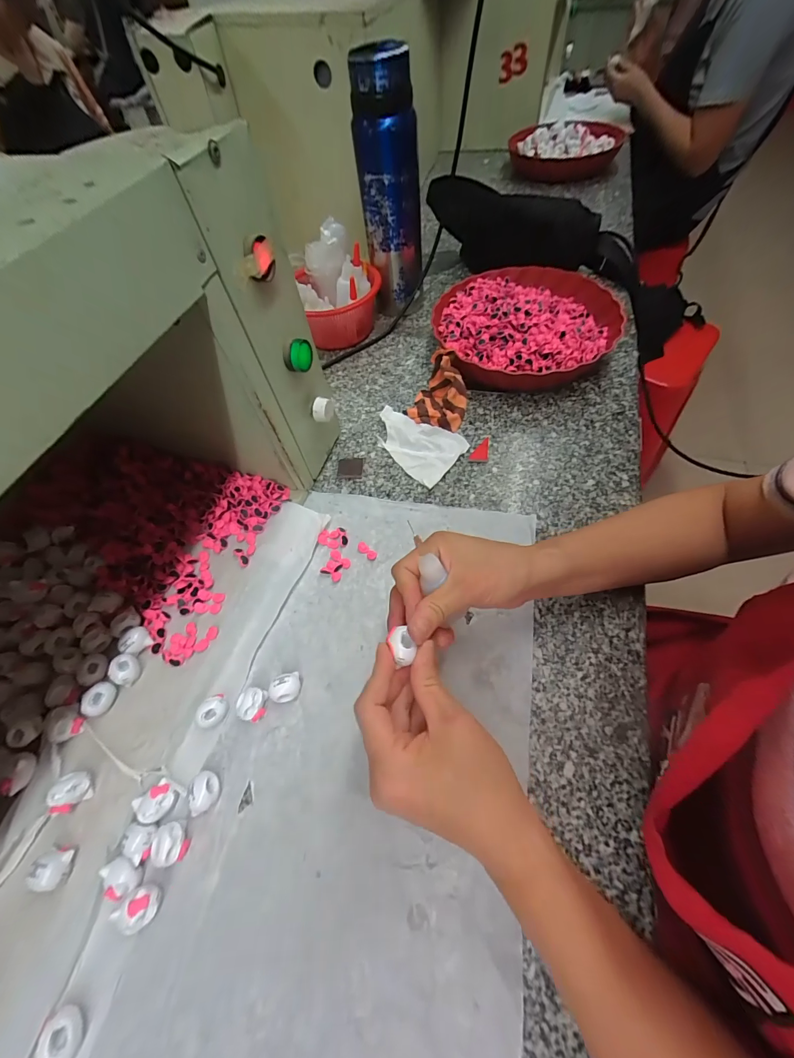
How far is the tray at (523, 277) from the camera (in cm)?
53.1
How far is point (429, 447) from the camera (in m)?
0.461
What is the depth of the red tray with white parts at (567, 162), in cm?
85.0
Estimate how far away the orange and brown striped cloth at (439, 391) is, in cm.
48.0
